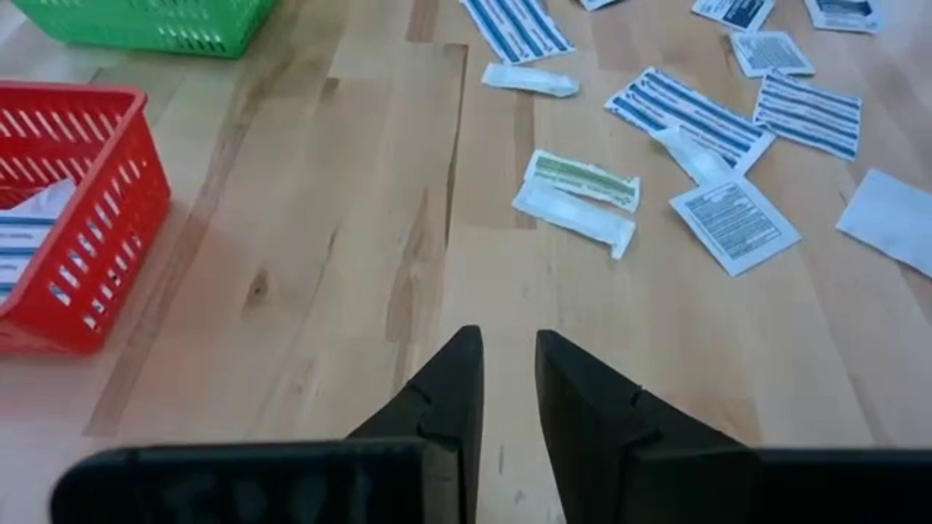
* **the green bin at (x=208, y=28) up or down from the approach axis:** up
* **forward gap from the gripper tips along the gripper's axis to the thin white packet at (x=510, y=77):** 0.23 m
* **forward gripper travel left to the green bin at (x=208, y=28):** 0.22 m
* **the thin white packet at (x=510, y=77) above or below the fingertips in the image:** above
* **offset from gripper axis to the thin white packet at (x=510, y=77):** right 0.01 m; up 0.07 m
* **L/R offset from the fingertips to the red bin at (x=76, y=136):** left 0.19 m
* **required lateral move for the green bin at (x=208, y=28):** left
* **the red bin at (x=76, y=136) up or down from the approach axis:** up
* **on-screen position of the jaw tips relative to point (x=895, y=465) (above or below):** above
